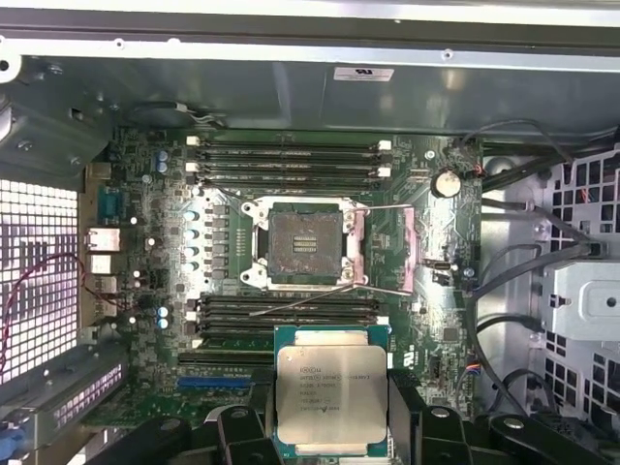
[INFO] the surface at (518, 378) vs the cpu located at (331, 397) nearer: The cpu located at (331, 397).
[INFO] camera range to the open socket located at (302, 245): 31.1 cm.
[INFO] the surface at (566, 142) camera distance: 31.3 cm.
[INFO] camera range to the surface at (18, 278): 21.7 cm.
